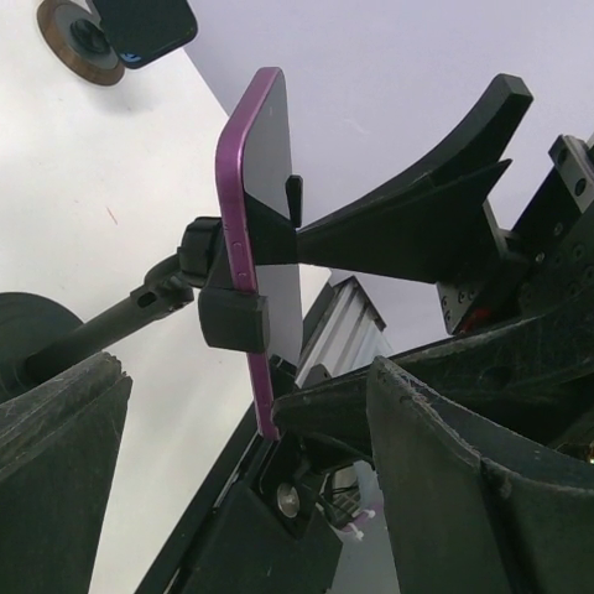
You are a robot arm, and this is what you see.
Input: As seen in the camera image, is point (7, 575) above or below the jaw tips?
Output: below
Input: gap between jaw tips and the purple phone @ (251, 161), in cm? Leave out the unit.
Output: 6.0
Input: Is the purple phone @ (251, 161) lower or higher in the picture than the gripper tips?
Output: higher
